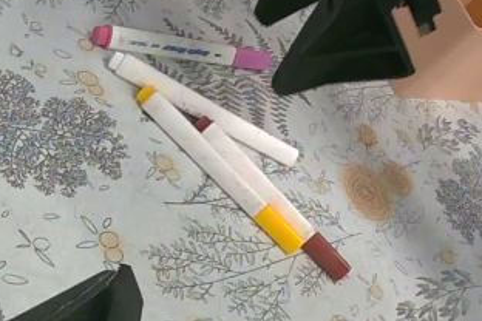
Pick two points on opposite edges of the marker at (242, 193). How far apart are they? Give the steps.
Real span ≈ 12.4 cm
Edges: (141, 90), (297, 250)
Span in the image = √((297 − 141)² + (250 − 90)²) = 223 px
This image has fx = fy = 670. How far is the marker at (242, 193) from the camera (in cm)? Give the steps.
Distance from the camera = focal length × real span / span in the image = 670 × 12.4 / 223 = 37.3 cm
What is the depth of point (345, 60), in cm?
35.2
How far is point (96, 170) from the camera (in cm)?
32.4
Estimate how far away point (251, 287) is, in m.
0.349
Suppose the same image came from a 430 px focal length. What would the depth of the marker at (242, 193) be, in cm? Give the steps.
Distance from the camera = focal length × real span / span in the image = 430 × 12.4 / 223 = 23.9 cm
